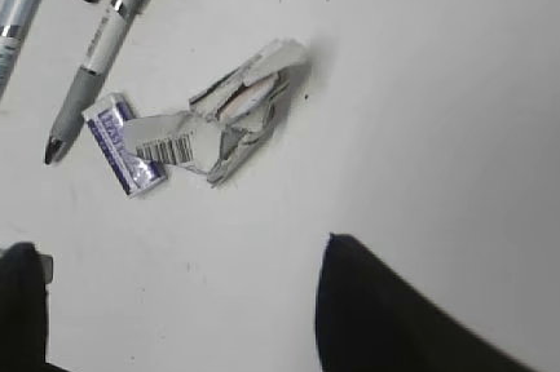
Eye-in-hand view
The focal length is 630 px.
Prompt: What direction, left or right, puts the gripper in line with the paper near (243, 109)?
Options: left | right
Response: right

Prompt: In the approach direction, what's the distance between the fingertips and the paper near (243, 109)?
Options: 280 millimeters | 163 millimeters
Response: 163 millimeters

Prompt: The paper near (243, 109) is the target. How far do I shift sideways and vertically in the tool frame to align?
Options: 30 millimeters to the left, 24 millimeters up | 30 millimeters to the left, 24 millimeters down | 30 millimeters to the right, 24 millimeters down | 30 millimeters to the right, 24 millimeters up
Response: 30 millimeters to the right, 24 millimeters down

